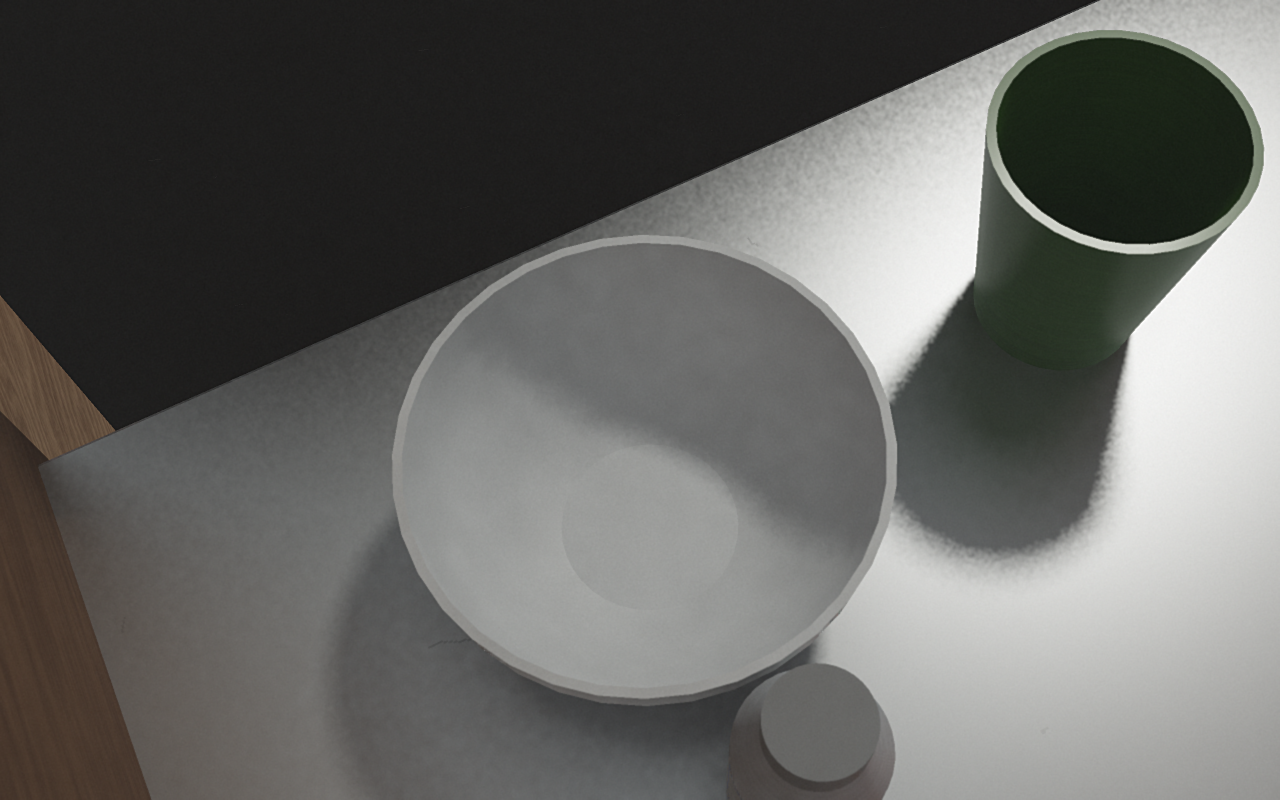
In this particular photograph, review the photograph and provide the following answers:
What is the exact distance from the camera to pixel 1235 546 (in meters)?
0.489

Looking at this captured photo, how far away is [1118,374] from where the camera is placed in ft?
1.702

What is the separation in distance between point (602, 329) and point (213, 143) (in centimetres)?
26.7

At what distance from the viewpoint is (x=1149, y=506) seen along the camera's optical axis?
19.55 inches

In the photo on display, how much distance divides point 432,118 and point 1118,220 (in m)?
0.350

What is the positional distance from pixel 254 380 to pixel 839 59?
45.3 cm

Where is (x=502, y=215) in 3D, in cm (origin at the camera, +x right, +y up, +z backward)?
(-7.7, 10.4, -82.6)

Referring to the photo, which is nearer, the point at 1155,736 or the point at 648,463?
the point at 1155,736

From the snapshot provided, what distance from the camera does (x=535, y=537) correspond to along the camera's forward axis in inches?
19.41

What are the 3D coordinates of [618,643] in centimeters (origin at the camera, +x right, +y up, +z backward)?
(-0.7, -7.9, -47.3)

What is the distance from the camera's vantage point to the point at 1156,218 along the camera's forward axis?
0.503 metres

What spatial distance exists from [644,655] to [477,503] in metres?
0.074

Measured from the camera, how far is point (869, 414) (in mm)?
454

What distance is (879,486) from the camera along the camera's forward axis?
0.442 metres

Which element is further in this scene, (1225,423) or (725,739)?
(1225,423)

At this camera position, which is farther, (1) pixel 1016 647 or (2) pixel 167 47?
(2) pixel 167 47

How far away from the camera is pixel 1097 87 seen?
47.9 cm
